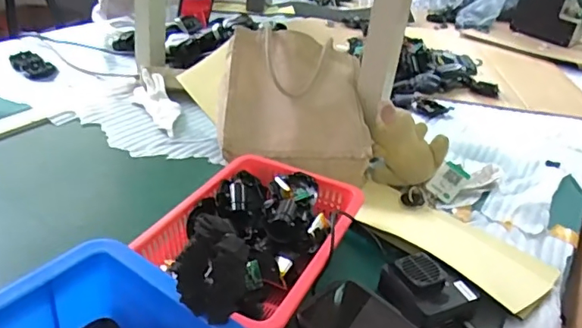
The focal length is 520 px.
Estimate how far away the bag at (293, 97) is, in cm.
73.0
